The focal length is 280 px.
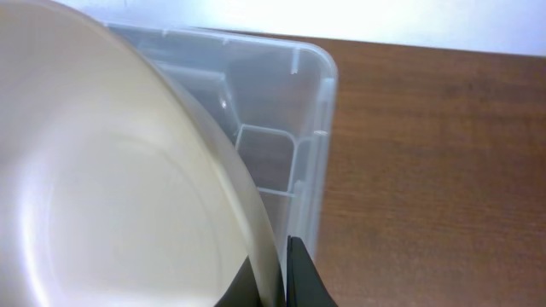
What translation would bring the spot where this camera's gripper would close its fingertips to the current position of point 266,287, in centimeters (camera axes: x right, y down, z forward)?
(-0.1, -0.1, -2.6)

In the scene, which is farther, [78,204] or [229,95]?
[229,95]

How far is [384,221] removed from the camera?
298mm

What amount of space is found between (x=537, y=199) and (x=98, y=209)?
0.418m

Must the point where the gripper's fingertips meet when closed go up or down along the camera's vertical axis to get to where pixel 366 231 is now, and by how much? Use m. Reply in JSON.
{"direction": "down", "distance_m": 0.050}

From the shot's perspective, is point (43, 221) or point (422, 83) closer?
point (43, 221)

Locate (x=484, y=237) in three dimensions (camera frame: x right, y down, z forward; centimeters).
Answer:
(22.7, 9.0, 29.1)

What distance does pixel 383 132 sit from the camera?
13.19 inches

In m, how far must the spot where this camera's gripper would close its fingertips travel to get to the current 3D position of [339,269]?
0.218

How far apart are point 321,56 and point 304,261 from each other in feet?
0.566

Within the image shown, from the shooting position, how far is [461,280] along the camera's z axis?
0.907 feet

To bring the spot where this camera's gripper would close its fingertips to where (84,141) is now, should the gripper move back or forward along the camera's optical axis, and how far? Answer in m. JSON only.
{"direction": "forward", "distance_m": 0.047}

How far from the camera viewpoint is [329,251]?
11.37 inches

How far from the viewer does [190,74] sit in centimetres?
25.9

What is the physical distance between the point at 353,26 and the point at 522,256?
323 mm

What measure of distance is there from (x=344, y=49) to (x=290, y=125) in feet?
0.489

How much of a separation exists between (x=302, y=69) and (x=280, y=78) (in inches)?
0.98

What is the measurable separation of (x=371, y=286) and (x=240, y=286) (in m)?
0.259

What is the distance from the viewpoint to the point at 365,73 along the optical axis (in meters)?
0.365

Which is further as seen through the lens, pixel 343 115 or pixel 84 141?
pixel 343 115

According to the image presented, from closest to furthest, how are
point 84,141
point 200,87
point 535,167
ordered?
point 84,141 < point 200,87 < point 535,167

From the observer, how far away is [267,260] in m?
0.077

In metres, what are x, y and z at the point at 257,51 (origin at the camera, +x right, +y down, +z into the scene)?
(-0.011, -0.081, 0.223)

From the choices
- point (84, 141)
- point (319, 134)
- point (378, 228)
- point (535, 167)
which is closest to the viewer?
point (84, 141)

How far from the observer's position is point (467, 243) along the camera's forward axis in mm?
289

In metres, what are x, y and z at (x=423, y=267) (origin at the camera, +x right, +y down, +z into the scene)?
(0.157, 0.118, 0.282)

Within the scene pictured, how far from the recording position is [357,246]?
0.290 metres
